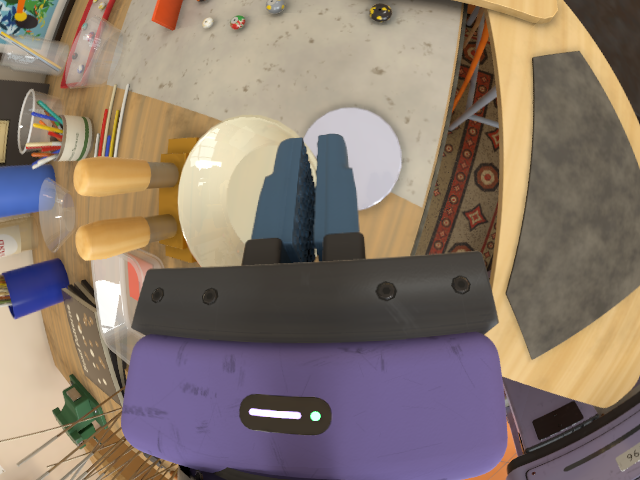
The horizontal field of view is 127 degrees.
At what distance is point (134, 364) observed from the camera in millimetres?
60

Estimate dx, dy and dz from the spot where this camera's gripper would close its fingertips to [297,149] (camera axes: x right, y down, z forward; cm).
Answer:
(-0.8, -0.3, -2.0)

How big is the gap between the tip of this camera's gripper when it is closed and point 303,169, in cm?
1.9

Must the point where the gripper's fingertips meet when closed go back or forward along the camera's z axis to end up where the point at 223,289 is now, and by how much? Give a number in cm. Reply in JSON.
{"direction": "back", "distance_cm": 5.8}

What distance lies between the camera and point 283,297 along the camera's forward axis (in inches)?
2.60

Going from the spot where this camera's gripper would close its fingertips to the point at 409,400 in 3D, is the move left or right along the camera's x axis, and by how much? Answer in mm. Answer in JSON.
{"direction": "right", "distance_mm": 18}

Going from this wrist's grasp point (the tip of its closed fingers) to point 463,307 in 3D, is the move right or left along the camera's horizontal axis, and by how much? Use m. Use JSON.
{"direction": "right", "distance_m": 0.033}

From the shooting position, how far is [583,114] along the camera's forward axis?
0.15 metres

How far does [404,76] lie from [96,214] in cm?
47.7

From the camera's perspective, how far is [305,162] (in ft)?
0.36

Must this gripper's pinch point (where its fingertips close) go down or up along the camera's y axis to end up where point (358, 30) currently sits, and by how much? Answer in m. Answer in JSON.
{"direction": "up", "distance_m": 0.158}

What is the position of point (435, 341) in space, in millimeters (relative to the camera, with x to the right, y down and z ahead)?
(25, 22, 56)

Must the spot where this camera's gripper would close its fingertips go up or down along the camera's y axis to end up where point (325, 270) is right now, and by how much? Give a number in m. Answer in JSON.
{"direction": "down", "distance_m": 0.039}

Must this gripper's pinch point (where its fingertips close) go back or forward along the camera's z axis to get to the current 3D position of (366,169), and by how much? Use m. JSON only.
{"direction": "forward", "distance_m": 0.104}

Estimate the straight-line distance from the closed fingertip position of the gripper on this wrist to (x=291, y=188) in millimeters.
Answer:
36

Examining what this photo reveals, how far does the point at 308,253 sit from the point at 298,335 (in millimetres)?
50

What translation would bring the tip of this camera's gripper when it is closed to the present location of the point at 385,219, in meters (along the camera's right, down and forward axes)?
(0.056, 0.015, 0.112)

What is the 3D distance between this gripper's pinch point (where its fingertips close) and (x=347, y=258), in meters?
0.06

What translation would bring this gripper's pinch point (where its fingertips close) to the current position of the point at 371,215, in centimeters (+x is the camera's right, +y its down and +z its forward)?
(4.5, 1.1, 11.5)

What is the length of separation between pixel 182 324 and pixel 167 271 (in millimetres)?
18
